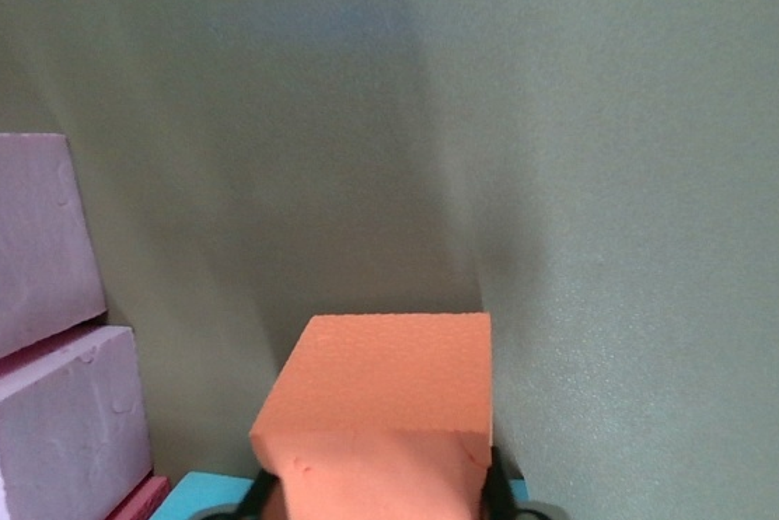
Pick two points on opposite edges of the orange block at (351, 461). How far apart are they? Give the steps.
Actual span ≈ 5.4 cm
Opposite edges: (259, 461), (489, 461)
Span in the image = 489 - 259 = 230 px
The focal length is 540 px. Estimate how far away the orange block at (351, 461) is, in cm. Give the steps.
Distance = focal length * actual span / span in the image = 540 * 5.4 / 230 = 12.7 cm
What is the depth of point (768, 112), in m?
0.160
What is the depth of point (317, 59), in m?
0.168
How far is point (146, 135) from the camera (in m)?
0.178
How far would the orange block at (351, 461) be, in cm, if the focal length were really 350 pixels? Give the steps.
Distance = focal length * actual span / span in the image = 350 * 5.4 / 230 = 8.2 cm
